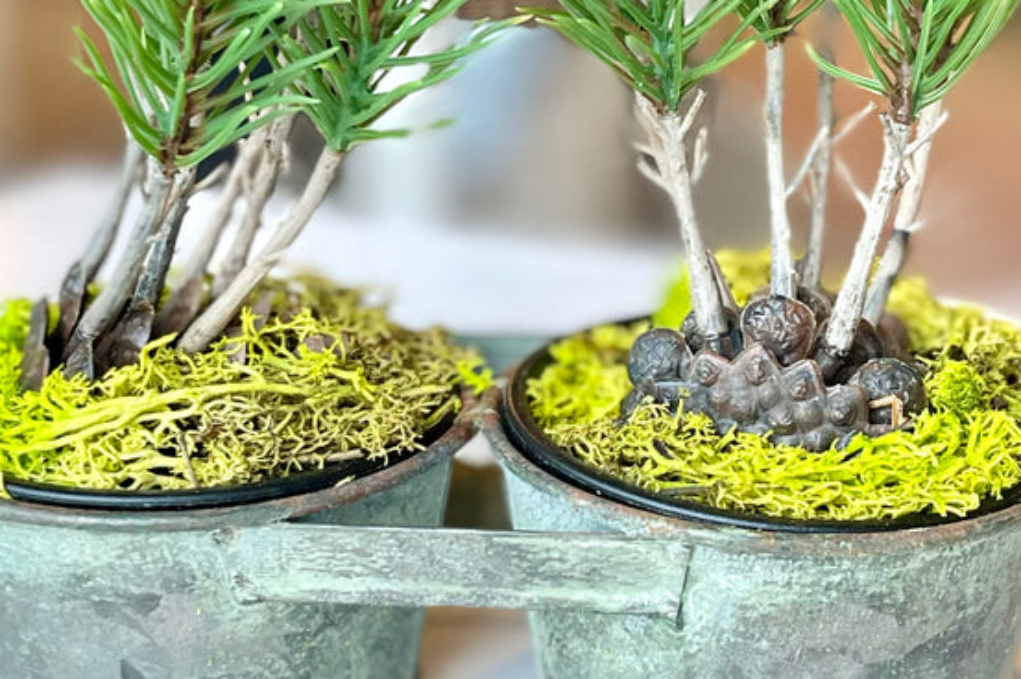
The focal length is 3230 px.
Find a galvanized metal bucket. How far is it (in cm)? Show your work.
Pixel: (792, 654)
Edge pixels: (543, 665), (1020, 635)
Span in pixels = sqrt((1020 - 543)**2 + (665 - 635)**2) = 478 px
True span ~ 8.4 cm
Depth = focal length * true span / span in pixels = 3230 * 8.4 / 478 = 56.8 cm
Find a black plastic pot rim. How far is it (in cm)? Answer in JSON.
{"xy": [708, 515], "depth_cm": 55.2}
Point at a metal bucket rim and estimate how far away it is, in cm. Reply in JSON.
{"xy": [756, 528], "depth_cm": 54.9}
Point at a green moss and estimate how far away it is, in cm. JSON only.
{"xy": [198, 395], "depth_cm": 57.3}
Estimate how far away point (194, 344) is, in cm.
58.7
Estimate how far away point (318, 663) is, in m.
0.59
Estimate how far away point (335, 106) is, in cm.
56.9
